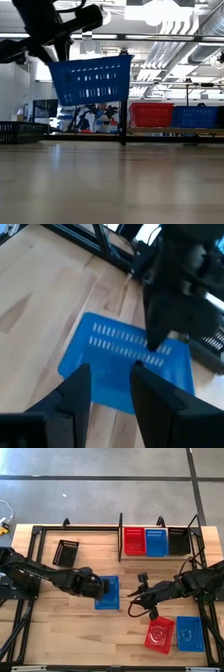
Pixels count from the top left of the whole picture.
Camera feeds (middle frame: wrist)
Where does the held basket at (126, 360) sit laterally compared with the fingertips?
right: 3.8 cm

What's the along-axis gap between the gripper tips and the held basket at (126, 360)?
roughly 16.4 cm

